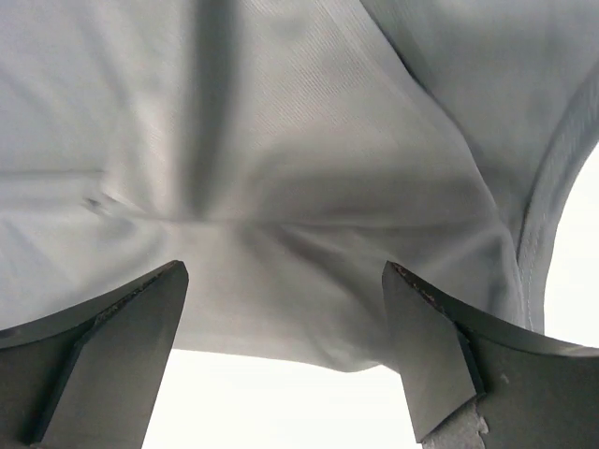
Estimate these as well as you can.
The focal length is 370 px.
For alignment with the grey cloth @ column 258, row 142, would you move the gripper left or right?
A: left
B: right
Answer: A
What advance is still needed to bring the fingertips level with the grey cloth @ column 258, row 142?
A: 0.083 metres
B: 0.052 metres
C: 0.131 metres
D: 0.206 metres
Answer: B
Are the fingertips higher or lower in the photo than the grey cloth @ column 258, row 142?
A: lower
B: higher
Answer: A
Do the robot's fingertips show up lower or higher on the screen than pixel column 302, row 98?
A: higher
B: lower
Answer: B
